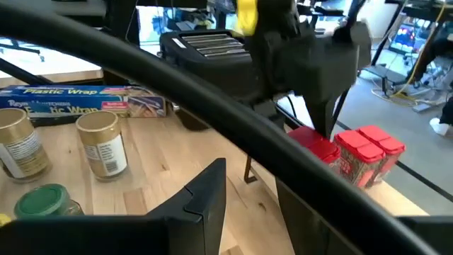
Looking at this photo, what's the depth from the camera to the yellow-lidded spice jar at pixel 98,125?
Close to 352 mm.
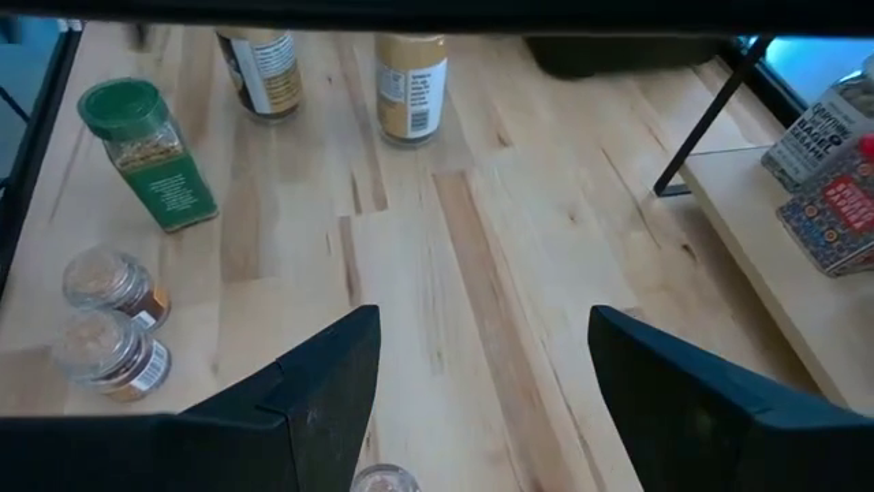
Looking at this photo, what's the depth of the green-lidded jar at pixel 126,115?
Close to 261 mm.
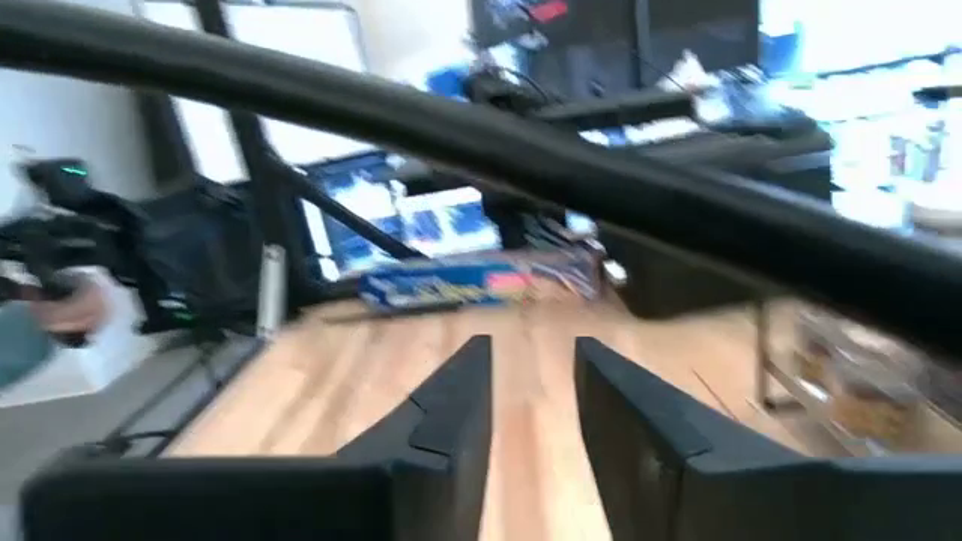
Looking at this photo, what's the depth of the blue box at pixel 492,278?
Close to 648 mm.
